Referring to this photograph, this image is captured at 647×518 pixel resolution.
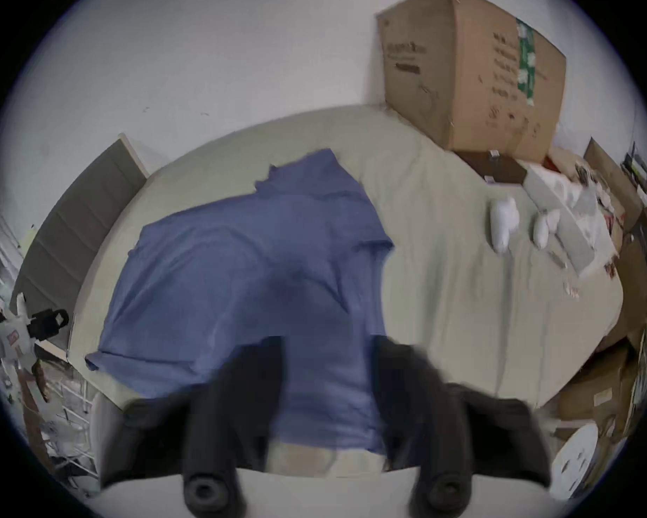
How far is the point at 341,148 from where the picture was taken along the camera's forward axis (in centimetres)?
49.2

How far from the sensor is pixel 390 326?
223mm

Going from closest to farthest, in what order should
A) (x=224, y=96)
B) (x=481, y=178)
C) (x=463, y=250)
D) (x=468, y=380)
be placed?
(x=468, y=380), (x=463, y=250), (x=481, y=178), (x=224, y=96)

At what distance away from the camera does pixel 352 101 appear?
79.3 cm

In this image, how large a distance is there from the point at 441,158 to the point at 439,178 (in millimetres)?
107

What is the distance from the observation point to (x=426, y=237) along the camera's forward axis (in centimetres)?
28.5

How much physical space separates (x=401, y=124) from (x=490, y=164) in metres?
0.34

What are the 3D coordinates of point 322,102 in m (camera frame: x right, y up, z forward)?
(-0.007, 0.775, 0.793)

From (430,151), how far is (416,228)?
308 millimetres

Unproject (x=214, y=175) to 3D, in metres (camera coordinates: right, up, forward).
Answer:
(-0.357, 0.273, 0.552)

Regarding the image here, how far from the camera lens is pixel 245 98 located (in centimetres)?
72.3

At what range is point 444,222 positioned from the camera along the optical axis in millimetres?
297

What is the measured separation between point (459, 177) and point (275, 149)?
0.53 meters

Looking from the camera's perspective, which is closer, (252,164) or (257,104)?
(252,164)

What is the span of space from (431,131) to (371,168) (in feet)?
1.03

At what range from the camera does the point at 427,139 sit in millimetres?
481

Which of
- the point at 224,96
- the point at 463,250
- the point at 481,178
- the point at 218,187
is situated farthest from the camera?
the point at 224,96

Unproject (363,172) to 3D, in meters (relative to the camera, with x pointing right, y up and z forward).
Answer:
(0.086, 0.188, 0.404)

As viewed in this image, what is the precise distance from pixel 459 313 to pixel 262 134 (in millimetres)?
875

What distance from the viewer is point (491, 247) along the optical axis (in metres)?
0.26

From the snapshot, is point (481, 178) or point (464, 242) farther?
point (481, 178)

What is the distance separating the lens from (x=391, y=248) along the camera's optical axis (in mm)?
281
